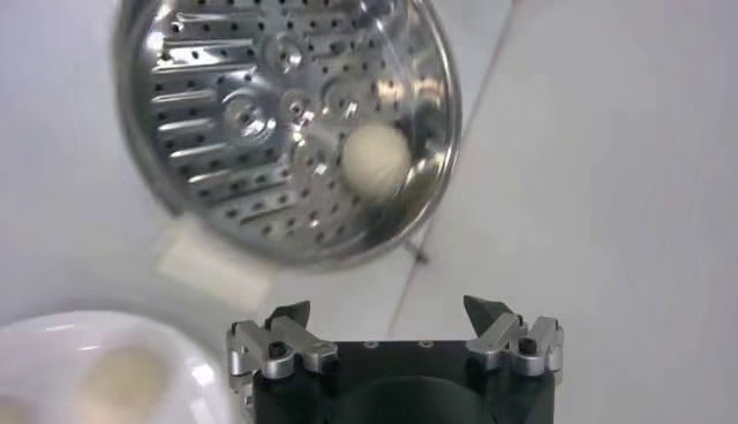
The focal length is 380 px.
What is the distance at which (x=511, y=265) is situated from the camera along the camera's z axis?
48.6 cm

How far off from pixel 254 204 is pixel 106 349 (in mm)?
236

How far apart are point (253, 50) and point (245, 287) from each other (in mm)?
216

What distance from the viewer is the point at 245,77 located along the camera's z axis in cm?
34.4

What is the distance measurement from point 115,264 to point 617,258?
0.536 meters

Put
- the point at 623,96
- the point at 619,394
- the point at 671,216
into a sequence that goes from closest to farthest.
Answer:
the point at 619,394 → the point at 671,216 → the point at 623,96

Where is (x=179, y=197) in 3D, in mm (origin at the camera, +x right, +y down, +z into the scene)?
(-160, -18, 314)

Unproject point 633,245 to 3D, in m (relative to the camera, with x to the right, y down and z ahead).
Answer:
(0.267, 0.028, 0.385)

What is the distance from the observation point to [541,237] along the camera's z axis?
47.3 centimetres

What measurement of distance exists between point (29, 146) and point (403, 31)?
0.398 metres

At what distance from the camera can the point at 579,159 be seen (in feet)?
1.596

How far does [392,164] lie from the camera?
0.369 m

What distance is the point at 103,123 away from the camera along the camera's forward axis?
41.1 cm

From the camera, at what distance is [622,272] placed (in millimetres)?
381

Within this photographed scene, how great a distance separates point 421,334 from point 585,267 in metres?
0.238

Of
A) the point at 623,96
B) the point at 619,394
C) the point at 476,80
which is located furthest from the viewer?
the point at 476,80

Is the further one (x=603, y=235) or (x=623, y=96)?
(x=623, y=96)

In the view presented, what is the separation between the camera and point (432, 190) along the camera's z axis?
1.208 ft

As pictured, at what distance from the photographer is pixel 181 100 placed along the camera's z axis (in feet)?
1.036

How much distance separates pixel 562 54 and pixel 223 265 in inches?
23.59

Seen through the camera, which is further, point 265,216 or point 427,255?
point 427,255

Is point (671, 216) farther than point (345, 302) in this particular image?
No

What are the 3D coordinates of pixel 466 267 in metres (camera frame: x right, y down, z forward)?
(0.134, 0.070, 0.540)
